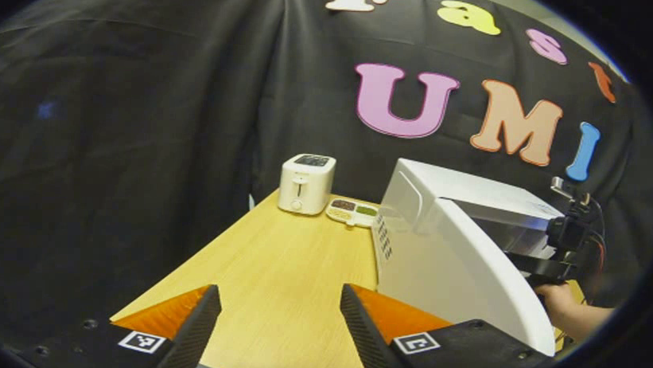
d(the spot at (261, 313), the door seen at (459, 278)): 271 mm
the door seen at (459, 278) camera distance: 219 mm
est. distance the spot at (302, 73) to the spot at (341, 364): 870 mm
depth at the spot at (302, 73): 780 mm
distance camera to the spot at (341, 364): 253 mm
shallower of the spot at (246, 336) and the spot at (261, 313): the spot at (246, 336)
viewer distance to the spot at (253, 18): 627 mm
